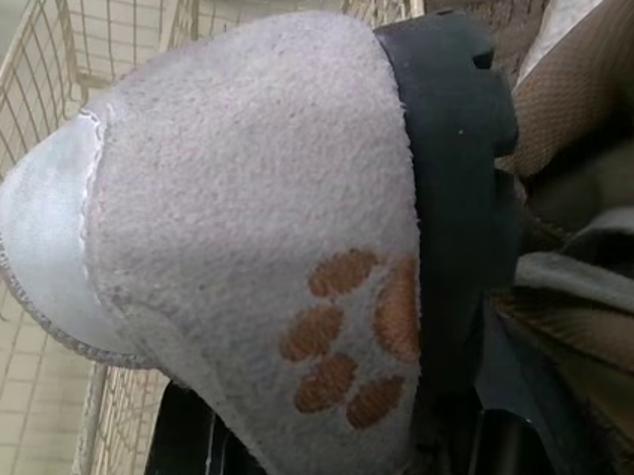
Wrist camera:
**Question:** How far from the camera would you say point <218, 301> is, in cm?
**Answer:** 5.3

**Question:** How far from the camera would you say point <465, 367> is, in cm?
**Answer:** 6.4

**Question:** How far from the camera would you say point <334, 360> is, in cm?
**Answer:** 5.6

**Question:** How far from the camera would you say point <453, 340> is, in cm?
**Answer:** 6.2

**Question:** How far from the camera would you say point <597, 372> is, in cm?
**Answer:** 6.5

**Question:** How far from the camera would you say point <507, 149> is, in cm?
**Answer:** 5.9

